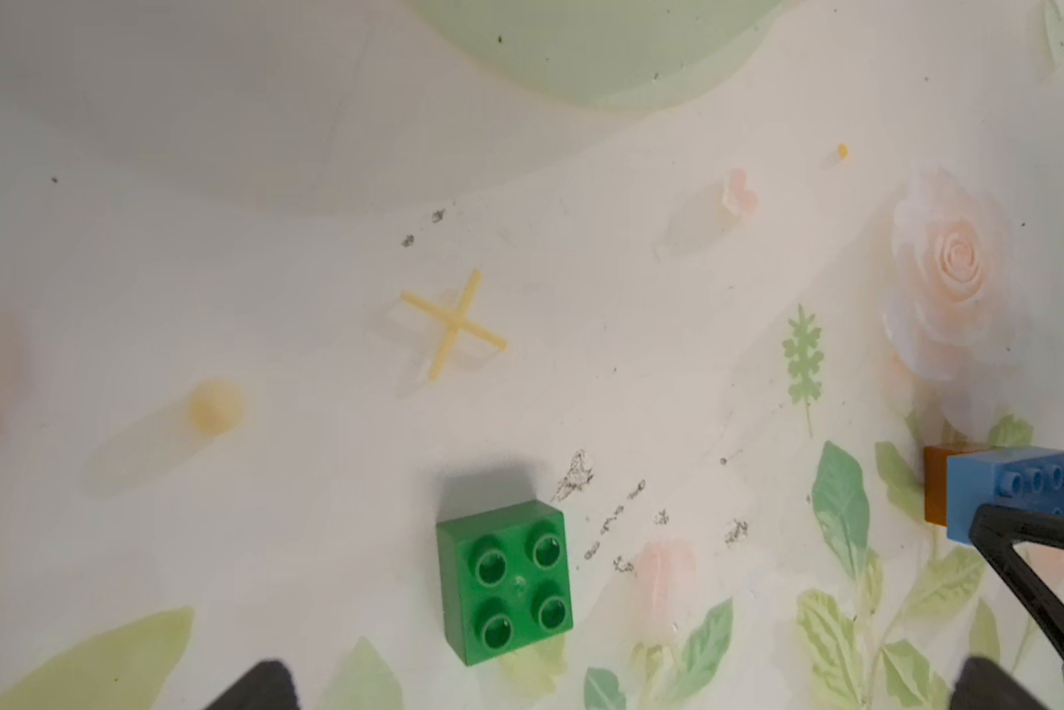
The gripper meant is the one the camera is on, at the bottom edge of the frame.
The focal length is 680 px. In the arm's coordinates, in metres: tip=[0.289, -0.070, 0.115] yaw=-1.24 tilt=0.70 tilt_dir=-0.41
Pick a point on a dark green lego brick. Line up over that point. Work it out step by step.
Dark green lego brick: at (501, 550)
Where the gripper would land: (446, 529)
Offset right in the image: about 0.010 m
Offset up in the image: about -0.004 m
Image right, in the arm's axes = (cos(yaw), sin(yaw)) = (cos(-1.24), sin(-1.24)) = (0.325, -0.946)
Image up, in the arm's axes = (-sin(yaw), cos(yaw)) = (0.946, 0.325)
Move = offset right * image right + offset up * image up = 0.010 * (0.325, -0.946) + (-0.004) * (0.946, 0.325) = (-0.001, -0.011) m
New position = tip + move = (0.289, -0.070) + (-0.001, -0.011) = (0.288, -0.081) m
Distance to move = sqrt((-0.001)^2 + (-0.011)^2) = 0.011 m
Lined up before moving (within 0.02 m)? 0.011 < 0.02, so yes
